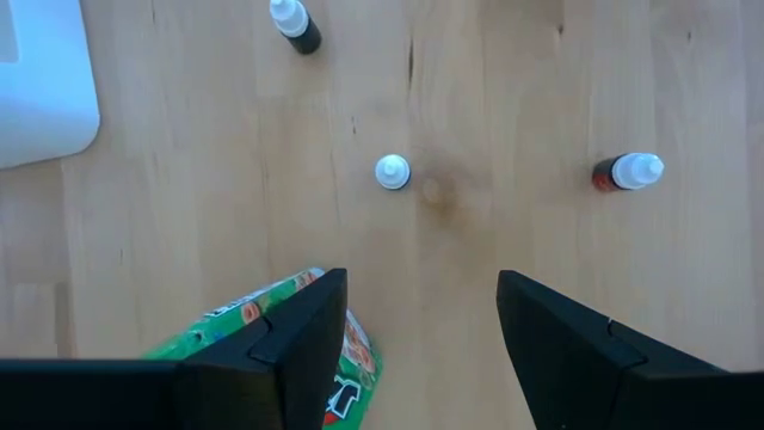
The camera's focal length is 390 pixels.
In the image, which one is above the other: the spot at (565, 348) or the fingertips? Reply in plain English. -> The fingertips appear above the spot at (565, 348) in the image.
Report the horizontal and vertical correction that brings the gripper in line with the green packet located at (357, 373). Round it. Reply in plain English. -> 2 centimeters to the left and 9 centimeters down, then it's aligned.
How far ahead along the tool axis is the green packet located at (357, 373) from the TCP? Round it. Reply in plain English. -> 6 centimeters from the fingertips.
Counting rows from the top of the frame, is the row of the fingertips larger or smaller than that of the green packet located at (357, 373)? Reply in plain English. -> The row number is smaller for the fingertips.
